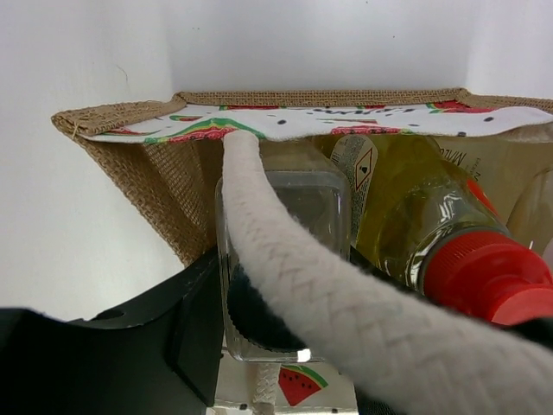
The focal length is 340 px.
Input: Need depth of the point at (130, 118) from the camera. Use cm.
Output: 13.3 cm
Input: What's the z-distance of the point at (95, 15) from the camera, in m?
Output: 0.236 m
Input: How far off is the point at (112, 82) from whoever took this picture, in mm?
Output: 248 mm
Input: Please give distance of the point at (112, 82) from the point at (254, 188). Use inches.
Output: 9.0 in
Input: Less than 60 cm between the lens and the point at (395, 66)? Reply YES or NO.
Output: YES
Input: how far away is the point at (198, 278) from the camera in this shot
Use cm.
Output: 10.3 cm
